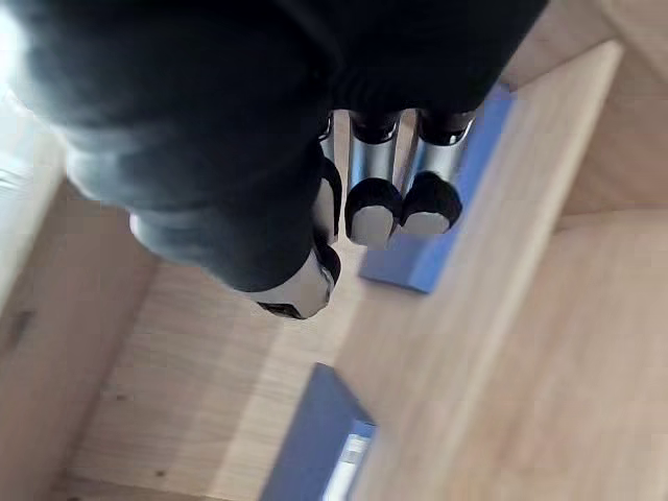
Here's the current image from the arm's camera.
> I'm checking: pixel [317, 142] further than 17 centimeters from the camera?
no
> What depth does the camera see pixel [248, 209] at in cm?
6.3 centimeters
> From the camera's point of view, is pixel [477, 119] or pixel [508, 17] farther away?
pixel [477, 119]
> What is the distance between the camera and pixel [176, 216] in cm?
6.2 centimeters
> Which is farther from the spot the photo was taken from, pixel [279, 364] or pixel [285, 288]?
pixel [279, 364]
